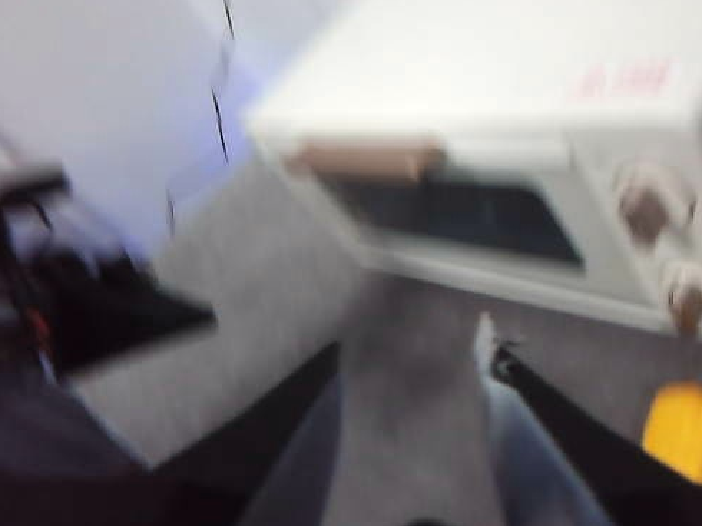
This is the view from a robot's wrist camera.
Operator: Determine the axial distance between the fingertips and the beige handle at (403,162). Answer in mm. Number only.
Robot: 221
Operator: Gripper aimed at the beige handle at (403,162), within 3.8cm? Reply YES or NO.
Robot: YES
